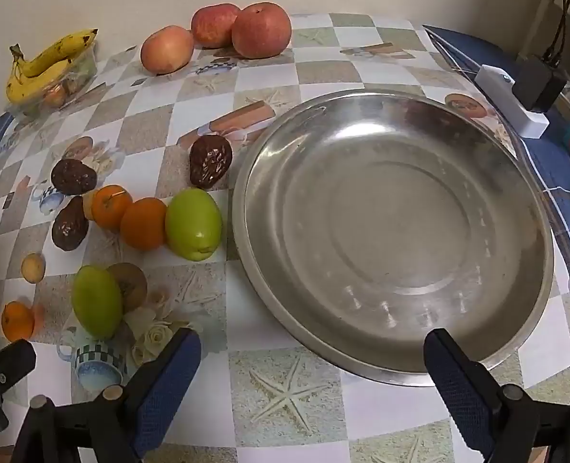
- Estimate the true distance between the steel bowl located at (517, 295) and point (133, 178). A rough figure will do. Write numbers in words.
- Thirty-three centimetres.
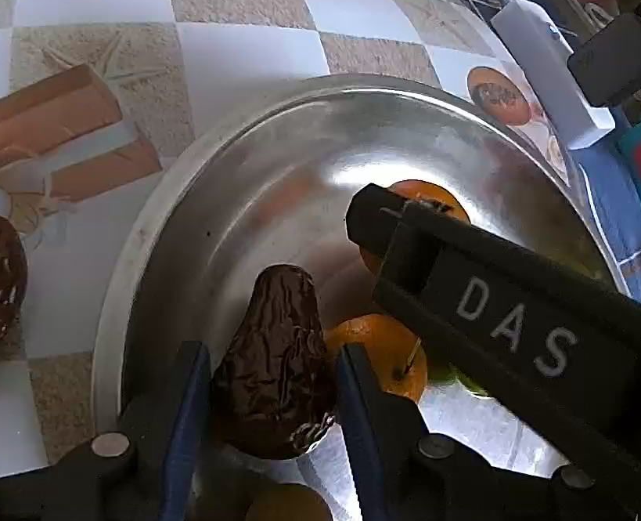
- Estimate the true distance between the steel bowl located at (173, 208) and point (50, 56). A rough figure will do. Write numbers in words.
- Nine centimetres.
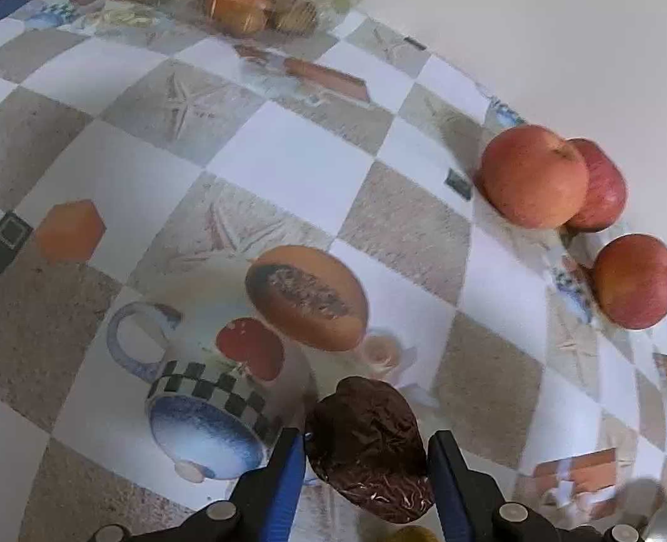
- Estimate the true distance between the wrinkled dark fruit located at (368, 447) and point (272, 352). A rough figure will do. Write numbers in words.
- Six centimetres.
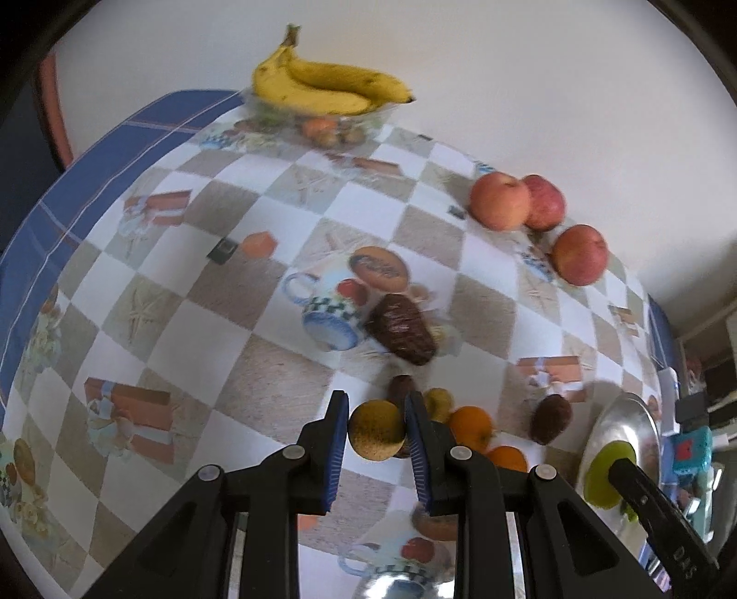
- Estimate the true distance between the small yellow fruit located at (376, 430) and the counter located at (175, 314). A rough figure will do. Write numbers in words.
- Eighteen centimetres.
